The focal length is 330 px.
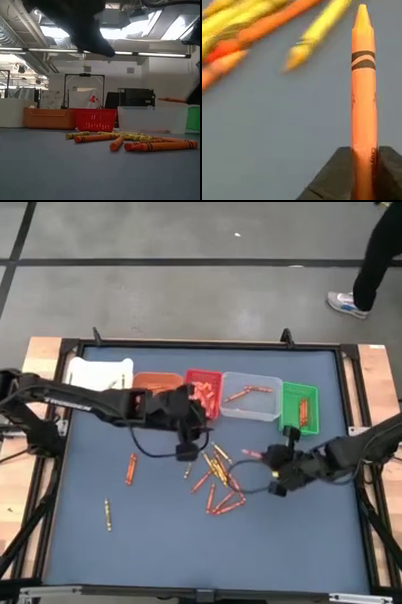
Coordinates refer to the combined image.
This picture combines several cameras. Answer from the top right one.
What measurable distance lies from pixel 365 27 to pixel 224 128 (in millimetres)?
94

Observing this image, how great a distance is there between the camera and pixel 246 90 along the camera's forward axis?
0.186 m

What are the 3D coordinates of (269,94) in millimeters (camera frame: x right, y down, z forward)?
(-17, -3, 187)

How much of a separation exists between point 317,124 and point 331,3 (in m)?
0.083

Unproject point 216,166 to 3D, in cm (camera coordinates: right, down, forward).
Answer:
(-4.2, 3.3, 16.7)

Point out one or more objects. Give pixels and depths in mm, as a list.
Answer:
- orange crayon (362, 83): 111 mm

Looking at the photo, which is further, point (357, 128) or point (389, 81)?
point (389, 81)

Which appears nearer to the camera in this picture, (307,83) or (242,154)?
(242,154)

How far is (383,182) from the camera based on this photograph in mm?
89

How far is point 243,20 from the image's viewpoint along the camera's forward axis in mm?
197

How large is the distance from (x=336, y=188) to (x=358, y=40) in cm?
6.3

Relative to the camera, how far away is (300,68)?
19.5cm

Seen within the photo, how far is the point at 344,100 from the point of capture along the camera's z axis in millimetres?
190

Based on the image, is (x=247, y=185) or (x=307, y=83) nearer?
(x=247, y=185)

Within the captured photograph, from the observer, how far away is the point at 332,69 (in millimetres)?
197

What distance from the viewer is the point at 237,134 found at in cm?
17.5

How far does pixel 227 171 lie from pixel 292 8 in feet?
0.348

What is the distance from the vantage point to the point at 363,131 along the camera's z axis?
10.4 cm
